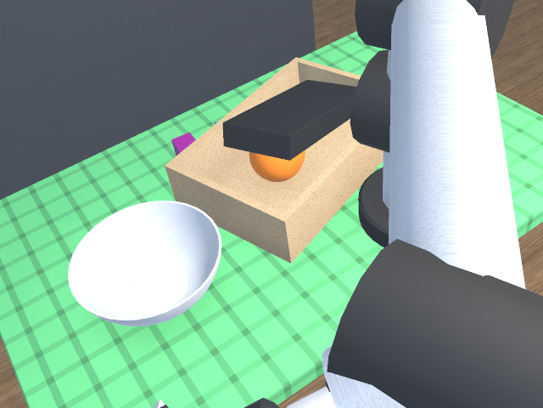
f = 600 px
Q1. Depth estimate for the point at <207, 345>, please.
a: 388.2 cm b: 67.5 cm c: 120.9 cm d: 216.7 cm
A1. b

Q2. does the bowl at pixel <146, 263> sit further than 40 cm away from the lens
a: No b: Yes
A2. b

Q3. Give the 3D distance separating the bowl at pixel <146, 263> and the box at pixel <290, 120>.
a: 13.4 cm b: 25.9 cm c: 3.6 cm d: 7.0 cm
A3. b

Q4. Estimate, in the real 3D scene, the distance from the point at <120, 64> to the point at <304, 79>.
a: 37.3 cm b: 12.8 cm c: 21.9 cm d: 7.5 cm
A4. a

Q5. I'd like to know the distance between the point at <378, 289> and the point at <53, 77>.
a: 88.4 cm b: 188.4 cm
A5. a

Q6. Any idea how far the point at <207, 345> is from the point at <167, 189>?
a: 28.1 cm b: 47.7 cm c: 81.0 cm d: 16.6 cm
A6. a

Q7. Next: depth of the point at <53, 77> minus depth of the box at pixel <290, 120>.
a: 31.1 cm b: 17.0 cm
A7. a

